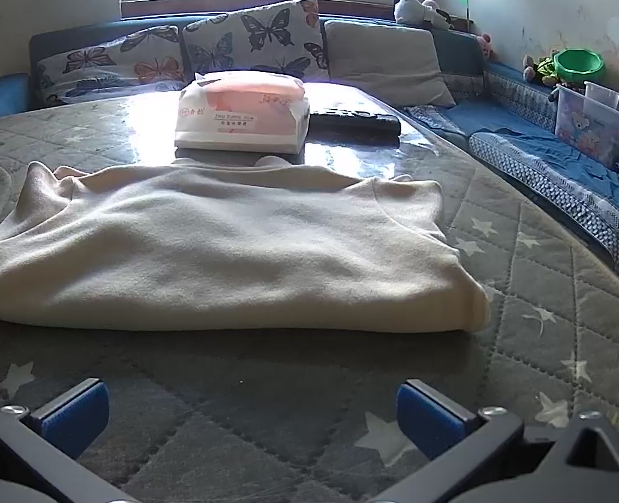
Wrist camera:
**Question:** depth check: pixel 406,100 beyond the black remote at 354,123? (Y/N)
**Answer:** Y

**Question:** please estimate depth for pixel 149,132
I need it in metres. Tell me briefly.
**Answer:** Maybe 0.5m.

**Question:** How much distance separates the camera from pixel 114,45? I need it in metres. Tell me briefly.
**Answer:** 1.6m, roughly.

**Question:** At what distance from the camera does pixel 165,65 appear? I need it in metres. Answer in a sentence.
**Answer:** It's roughly 1.7m from the lens.

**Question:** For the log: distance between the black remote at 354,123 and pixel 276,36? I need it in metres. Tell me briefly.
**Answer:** Roughly 1.5m.

